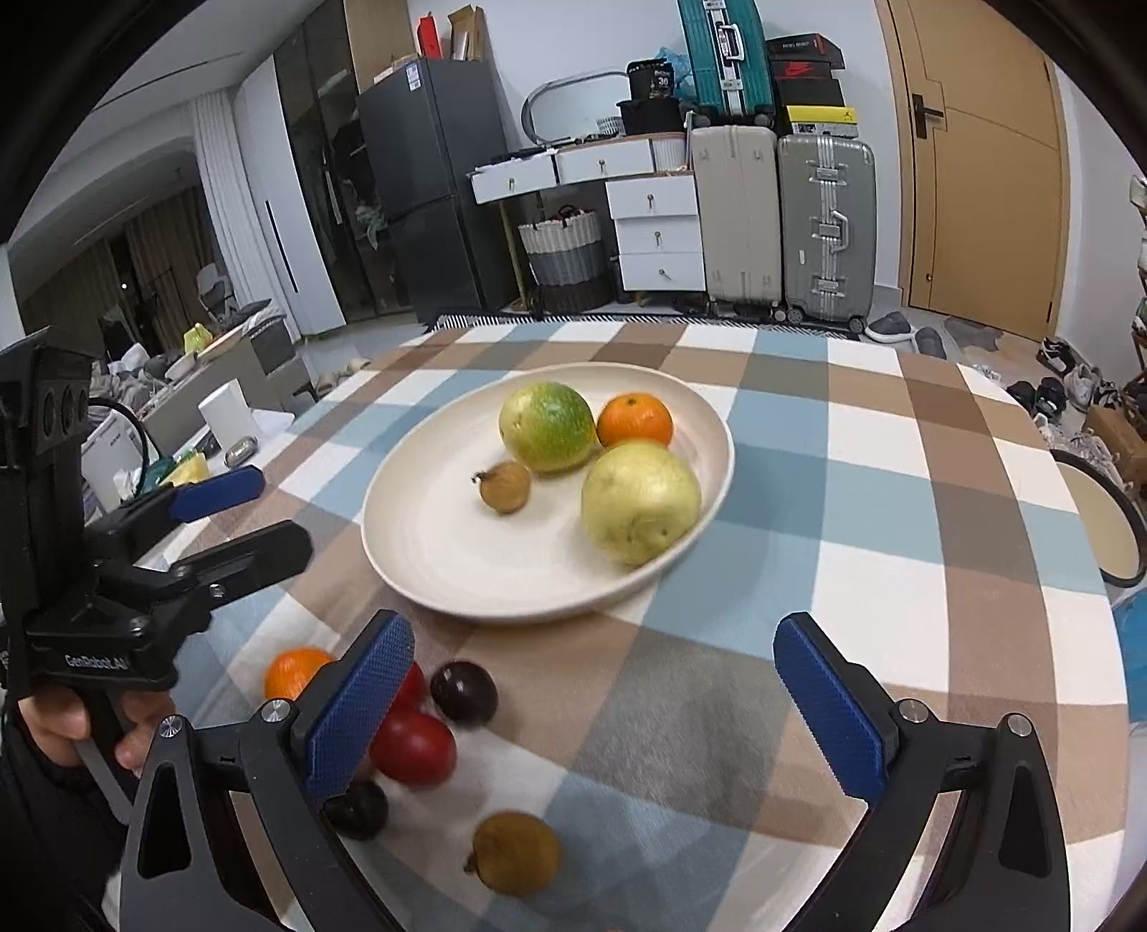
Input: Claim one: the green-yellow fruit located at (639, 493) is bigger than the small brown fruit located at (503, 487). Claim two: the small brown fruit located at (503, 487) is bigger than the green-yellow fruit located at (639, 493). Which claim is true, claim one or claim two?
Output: claim one
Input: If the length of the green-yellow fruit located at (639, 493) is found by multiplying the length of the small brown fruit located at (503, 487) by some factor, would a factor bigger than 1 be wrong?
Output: no
